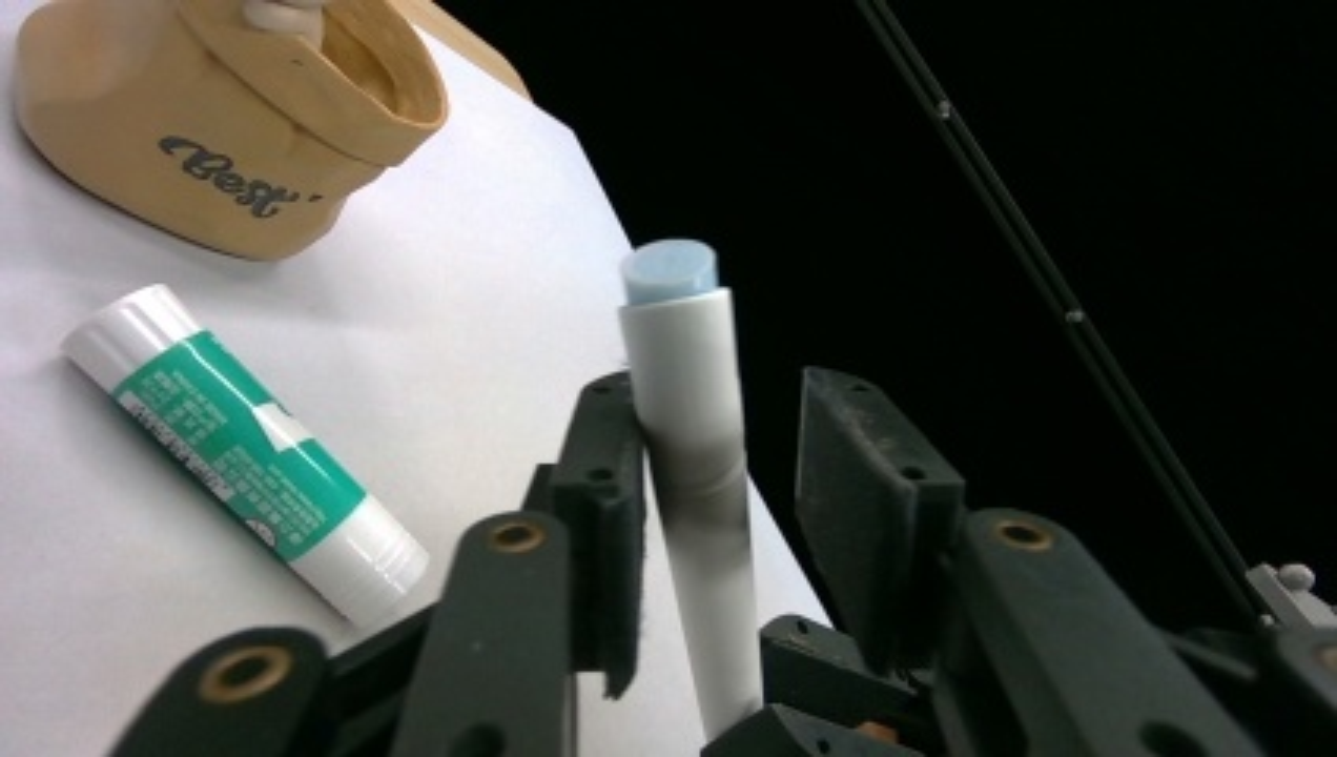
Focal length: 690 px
Prompt: If someone blew on the tan cup from the side facing away from the middle of the photo, which way would it drift in the image, right or left?
Response: right

Prompt: Which way should the camera pan to push the tan cup further from the centre of the view, right or left?
Response: right

